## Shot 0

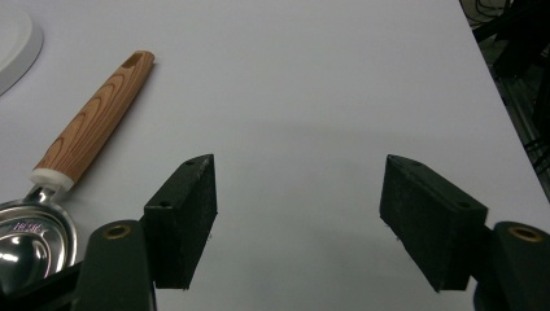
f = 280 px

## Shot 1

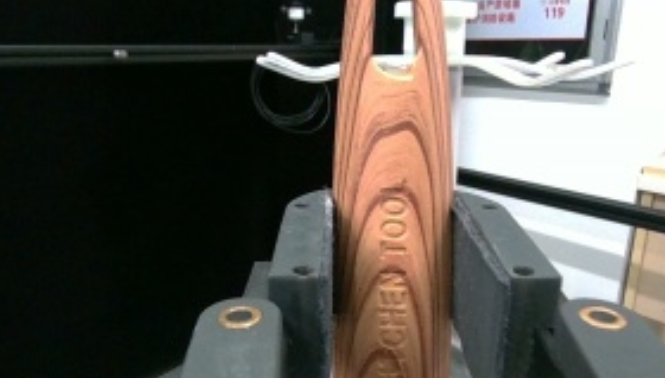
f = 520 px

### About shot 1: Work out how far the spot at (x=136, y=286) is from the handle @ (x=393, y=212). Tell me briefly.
About 1.386 m apart.

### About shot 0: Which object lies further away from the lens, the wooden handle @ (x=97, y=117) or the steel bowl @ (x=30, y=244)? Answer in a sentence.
The wooden handle is further away.

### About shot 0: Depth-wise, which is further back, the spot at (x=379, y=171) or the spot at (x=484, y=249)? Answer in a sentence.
The spot at (x=379, y=171) is deeper.

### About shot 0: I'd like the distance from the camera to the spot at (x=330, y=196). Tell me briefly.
Roughly 0.147 m from the viewpoint.

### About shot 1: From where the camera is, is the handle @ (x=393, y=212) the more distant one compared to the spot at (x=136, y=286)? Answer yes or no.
No

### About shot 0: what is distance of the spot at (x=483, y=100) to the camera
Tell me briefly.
Somewhere near 0.184 m.

